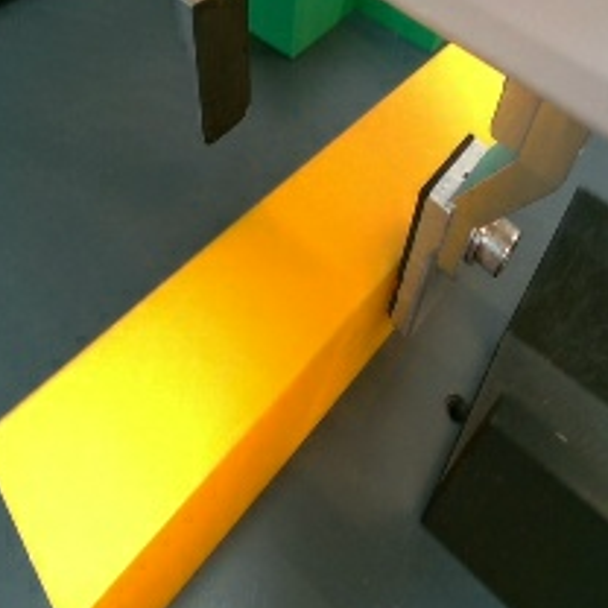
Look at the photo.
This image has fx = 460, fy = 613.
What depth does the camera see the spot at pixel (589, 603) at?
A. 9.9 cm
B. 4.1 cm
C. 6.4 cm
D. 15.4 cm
A
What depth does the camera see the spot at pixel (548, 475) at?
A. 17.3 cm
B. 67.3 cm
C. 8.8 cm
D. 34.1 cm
C
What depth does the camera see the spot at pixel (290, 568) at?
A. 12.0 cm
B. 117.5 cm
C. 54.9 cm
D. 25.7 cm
A
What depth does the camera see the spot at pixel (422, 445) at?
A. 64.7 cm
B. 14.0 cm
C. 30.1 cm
B
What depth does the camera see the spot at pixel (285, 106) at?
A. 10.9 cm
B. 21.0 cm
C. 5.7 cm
B
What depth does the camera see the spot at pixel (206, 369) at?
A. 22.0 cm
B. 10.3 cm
B
